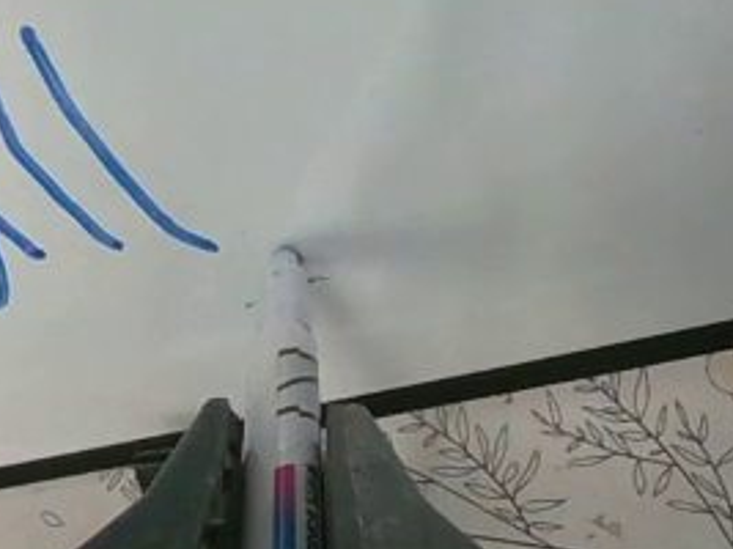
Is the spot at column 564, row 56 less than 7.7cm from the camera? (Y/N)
N.
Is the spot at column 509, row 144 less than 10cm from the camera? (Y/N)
N.
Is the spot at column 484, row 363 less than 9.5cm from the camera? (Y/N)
N.
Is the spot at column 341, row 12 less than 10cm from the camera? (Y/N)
N.
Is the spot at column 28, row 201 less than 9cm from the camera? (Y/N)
N.
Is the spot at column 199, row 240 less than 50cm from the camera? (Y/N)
Y.
